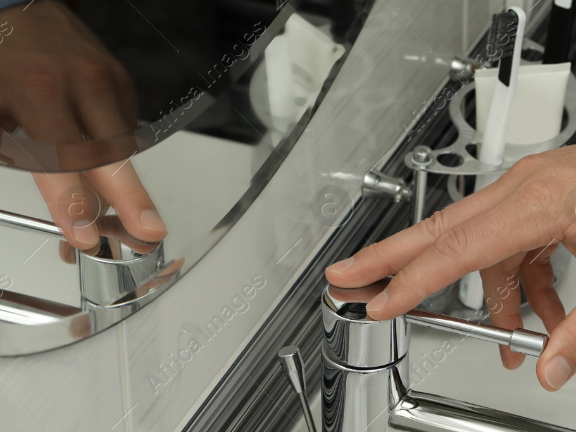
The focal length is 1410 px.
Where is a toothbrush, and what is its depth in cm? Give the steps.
Pixel: (497, 119)
Edges: (469, 306), (514, 7)
Apparent span = √((514 − 469)² + (306 − 7)²) = 302 px
Physical span ≈ 18.9 cm
Distance from the camera = focal length × physical span ÷ apparent span = 1410 × 18.9 ÷ 302 = 88.2 cm
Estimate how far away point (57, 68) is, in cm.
59.0
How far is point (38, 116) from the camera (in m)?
0.586
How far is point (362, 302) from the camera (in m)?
0.725
